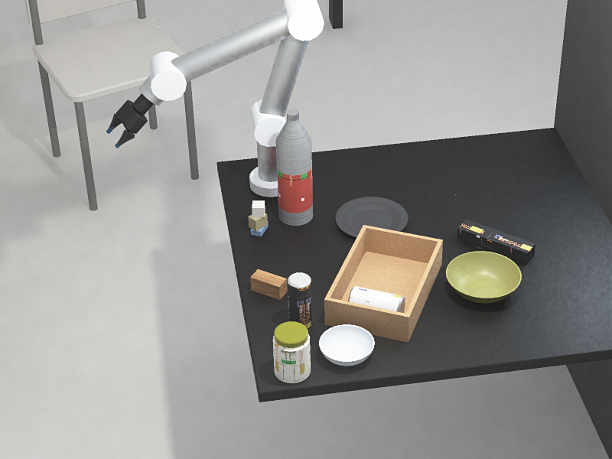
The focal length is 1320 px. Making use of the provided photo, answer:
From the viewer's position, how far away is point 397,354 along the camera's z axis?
9.694 feet

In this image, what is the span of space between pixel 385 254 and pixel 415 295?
0.261 meters

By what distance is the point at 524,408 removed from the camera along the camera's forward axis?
370.1cm

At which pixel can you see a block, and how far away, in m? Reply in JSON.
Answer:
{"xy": [268, 284], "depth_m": 3.106}

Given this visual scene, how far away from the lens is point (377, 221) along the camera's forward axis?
3.353 m

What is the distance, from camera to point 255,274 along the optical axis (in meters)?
3.133

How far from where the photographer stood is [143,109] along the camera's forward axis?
3.298 metres

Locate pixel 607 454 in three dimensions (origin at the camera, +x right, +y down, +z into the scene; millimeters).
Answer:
(813, 608, 3555)

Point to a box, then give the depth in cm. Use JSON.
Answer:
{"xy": [496, 242], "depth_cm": 321.9}

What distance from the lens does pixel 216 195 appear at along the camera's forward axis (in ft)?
14.985

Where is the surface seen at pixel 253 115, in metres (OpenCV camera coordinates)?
(-0.134, -0.290, 3.367)

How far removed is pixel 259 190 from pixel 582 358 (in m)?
0.972

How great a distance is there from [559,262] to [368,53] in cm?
230.6

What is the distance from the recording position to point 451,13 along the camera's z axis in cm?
561.3

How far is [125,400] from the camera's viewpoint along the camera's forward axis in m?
3.761

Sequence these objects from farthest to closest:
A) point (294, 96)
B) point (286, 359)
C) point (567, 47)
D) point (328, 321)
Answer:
point (294, 96) > point (567, 47) > point (328, 321) > point (286, 359)

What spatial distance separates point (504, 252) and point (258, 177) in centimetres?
68.6

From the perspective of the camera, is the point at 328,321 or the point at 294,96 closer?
the point at 328,321

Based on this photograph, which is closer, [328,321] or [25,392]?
[328,321]
